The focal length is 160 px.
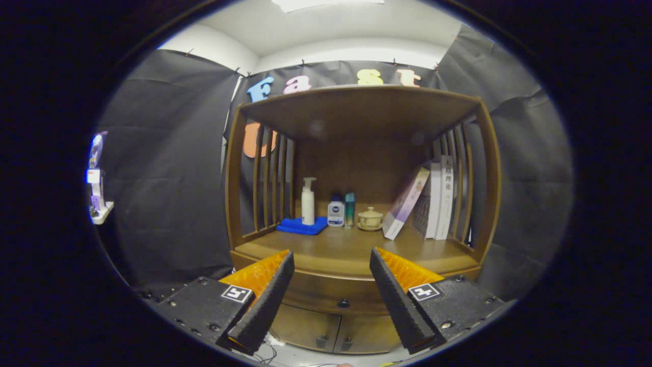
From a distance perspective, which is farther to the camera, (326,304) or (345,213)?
(345,213)

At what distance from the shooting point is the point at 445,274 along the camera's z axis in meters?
0.197

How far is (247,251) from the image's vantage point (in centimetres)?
30.9

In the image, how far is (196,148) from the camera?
800mm

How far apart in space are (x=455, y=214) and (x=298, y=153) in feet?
1.932

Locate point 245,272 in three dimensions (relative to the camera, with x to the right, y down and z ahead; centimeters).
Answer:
(-6.2, 7.2, 9.0)

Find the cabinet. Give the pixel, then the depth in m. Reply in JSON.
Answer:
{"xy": [356, 168], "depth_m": 0.577}

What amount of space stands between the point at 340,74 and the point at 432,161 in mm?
1083

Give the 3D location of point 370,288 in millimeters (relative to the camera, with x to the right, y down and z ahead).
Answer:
(67, 199, 219)

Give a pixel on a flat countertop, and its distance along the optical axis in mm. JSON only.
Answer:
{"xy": [351, 253], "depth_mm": 345}

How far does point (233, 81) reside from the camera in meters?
0.984

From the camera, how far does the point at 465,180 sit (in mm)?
313

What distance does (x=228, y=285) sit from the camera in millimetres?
63

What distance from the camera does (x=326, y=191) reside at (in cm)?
60.6

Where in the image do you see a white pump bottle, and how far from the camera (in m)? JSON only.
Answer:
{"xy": [308, 202], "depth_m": 0.541}

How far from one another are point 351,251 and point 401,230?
0.720ft

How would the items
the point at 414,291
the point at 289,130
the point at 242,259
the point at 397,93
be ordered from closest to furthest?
the point at 414,291
the point at 397,93
the point at 242,259
the point at 289,130

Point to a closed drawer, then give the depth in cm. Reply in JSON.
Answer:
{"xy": [326, 292], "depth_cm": 23.9}

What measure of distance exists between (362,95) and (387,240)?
1.344ft

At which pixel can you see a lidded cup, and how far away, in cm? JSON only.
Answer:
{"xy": [370, 218], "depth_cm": 48.6}

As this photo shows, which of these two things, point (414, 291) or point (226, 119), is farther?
point (226, 119)

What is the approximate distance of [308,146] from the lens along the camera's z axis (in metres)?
0.614

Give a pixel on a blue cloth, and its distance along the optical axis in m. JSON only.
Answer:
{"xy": [302, 229], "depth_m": 0.474}
